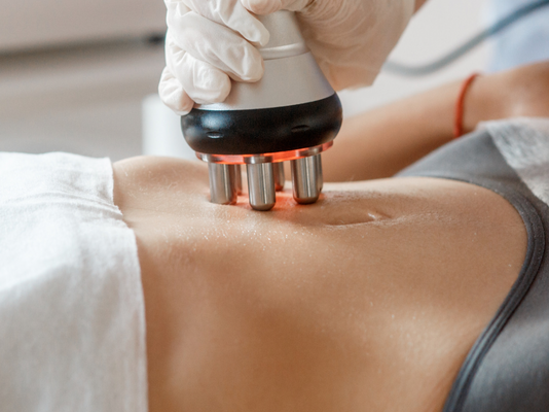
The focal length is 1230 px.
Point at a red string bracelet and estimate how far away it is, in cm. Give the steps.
Location: (463, 103)
Opposite edges: (454, 137), (470, 74)
Size in the image = sqrt((470 - 454)^2 + (137 - 74)^2) = 65 px
Real size ≈ 4.0 cm
Depth = focal length * real size / size in the image = 1230 * 4.0 / 65 = 75.7 cm
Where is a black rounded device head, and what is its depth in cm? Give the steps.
Location: (263, 127)
Opposite edges: (185, 135), (339, 121)
Size in the image = sqrt((339 - 185)^2 + (135 - 121)^2) = 155 px
Real size ≈ 6.9 cm
Depth = focal length * real size / size in the image = 1230 * 6.9 / 155 = 54.8 cm
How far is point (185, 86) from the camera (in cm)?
57.4
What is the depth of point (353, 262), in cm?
56.4
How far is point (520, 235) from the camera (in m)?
0.600
